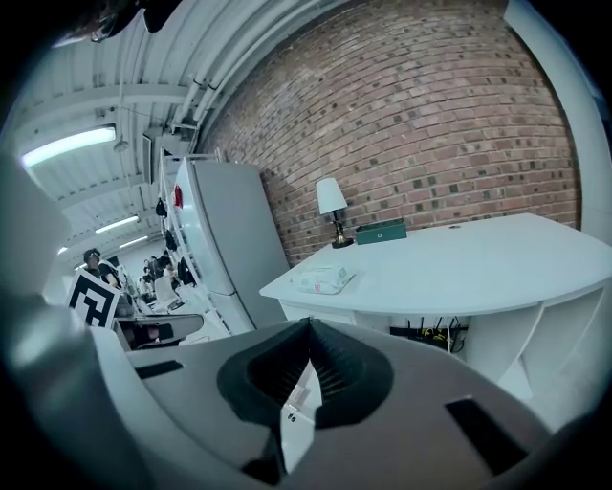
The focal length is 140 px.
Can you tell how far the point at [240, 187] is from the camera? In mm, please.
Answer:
Looks like 942 millimetres.
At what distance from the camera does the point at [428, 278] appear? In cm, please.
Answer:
That's 30.0 centimetres.
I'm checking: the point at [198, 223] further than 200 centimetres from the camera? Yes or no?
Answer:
No.
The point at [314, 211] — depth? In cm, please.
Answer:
Estimated at 102.1 centimetres.
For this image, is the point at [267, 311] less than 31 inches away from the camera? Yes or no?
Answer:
No.
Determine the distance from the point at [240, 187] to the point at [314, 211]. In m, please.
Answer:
Straight line: 0.563 metres.
